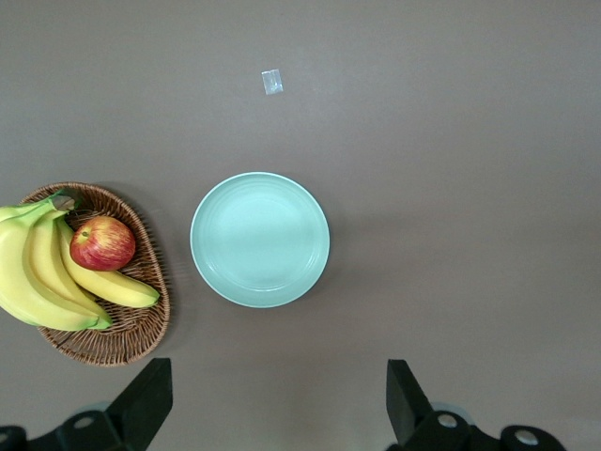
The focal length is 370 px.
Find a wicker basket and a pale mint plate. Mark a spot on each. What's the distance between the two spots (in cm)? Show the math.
Wicker basket: at (136, 331), depth ≈ 55.5 cm
Pale mint plate: at (259, 234), depth ≈ 53.5 cm
Offset across the image ≈ 24.2 cm
Depth offset = 55.5 − 53.5 = 2.0 cm
Total distance = √(offset across the image² + depth offset²) = √(24.2² + 2.0²) = 24.3 cm
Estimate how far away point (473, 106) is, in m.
0.50
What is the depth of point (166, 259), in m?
0.55
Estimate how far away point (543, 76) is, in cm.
49.2
